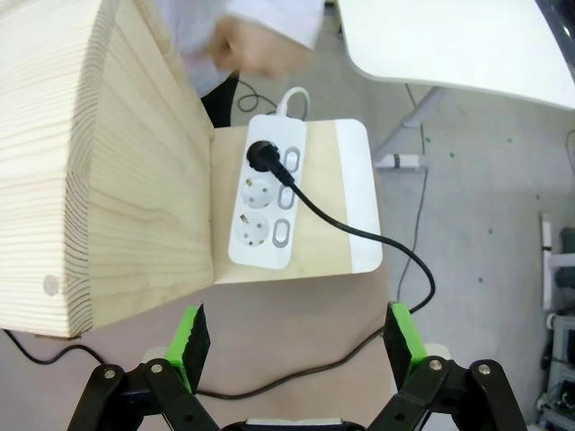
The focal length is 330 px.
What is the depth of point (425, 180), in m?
1.384
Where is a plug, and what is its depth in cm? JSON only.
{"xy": [262, 154], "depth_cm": 34.5}
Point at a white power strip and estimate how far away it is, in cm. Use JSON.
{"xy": [262, 229], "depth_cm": 35.6}
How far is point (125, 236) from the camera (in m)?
0.156
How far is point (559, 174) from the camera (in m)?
1.418
